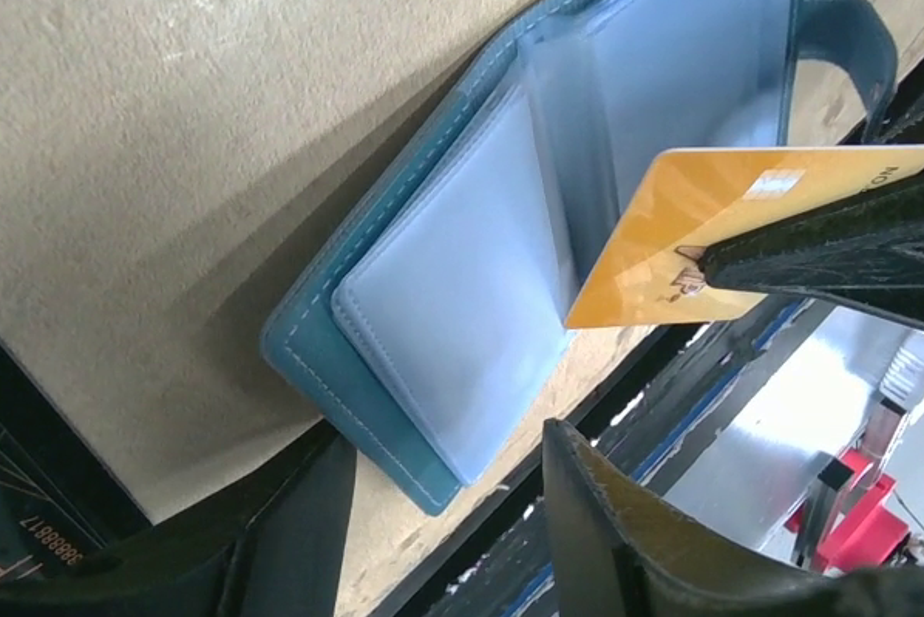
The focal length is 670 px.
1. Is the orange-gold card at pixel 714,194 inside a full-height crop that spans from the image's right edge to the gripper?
yes
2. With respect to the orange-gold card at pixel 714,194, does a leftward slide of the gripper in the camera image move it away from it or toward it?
away from it
